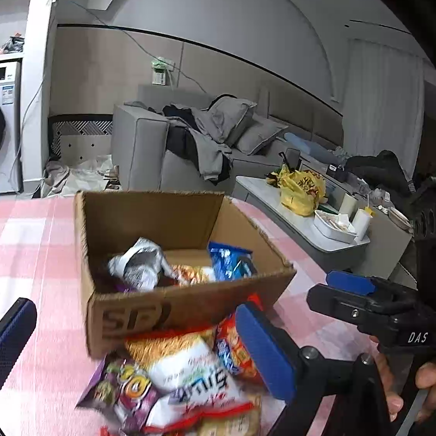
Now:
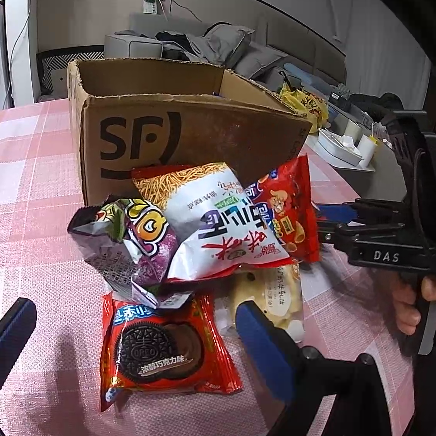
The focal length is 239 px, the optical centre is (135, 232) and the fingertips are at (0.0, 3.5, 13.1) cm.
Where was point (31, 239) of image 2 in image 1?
[41, 371]
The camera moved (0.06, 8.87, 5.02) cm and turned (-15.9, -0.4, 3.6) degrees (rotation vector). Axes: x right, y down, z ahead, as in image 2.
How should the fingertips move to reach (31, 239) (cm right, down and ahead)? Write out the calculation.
Same point in image 1: (41, 371)
Lens distortion: too large to triangulate
Depth ≈ 20.5 cm
Right of the camera ≈ -9.5 cm
Down from the camera ≈ 0.7 cm
Offset = (right, down, depth) − fingertips = (-9.5, 0.7, 20.5) − (0.0, 3.5, 13.1) = (-9.5, -2.8, 7.4) cm
Between the fingers? no
